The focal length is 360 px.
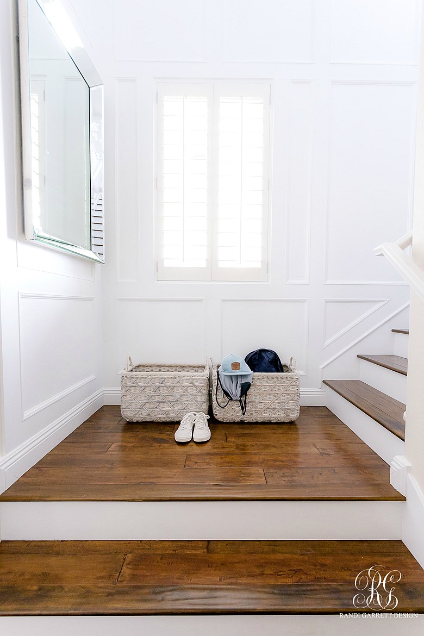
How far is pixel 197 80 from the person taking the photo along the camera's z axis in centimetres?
234

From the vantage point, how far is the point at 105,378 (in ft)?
8.16

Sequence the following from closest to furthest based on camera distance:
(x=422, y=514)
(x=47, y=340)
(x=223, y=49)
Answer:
(x=422, y=514) < (x=47, y=340) < (x=223, y=49)

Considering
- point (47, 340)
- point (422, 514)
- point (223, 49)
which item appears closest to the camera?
point (422, 514)

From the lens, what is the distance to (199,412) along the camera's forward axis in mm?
2061

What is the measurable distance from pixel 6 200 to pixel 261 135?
1673 mm

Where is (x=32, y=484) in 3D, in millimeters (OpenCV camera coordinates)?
(-695, 645, 1403)

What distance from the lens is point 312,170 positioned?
7.86 feet

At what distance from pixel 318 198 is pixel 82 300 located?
1.65 metres

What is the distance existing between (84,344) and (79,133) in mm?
1205

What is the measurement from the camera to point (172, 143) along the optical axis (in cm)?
238

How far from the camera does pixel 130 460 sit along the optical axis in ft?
5.32

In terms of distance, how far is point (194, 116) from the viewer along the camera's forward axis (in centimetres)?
236

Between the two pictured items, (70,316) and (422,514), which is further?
(70,316)

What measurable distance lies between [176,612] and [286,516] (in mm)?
496

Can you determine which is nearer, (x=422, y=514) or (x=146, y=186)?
(x=422, y=514)

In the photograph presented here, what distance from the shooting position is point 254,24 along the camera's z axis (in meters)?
2.32

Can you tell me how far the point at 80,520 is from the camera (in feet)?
4.37

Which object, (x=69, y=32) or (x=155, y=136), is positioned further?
(x=155, y=136)

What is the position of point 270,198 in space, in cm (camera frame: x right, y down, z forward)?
(39, -80, 241)

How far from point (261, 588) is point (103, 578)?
19.4 inches

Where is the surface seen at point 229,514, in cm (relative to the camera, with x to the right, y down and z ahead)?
(6, 72, 133)

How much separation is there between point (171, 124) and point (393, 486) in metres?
2.35
